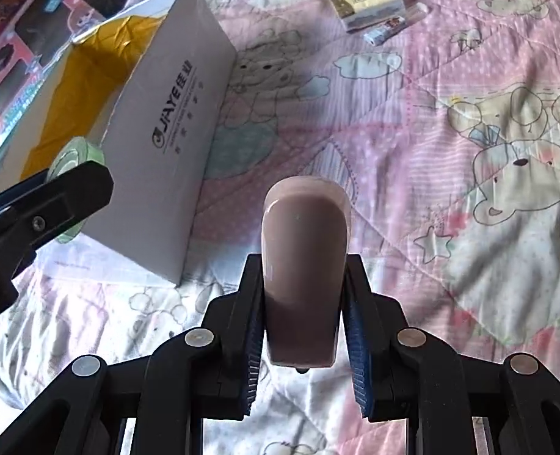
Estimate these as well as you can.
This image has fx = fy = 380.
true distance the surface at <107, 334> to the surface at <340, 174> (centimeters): 27
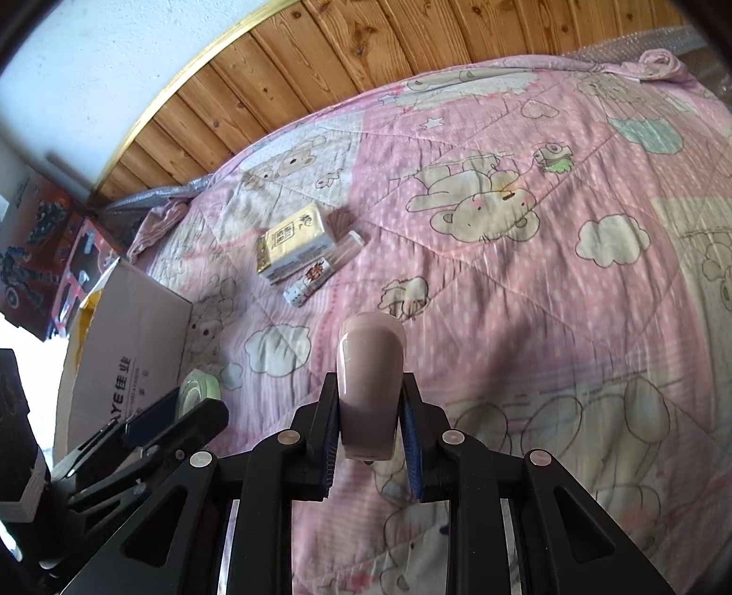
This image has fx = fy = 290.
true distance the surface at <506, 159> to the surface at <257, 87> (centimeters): 41
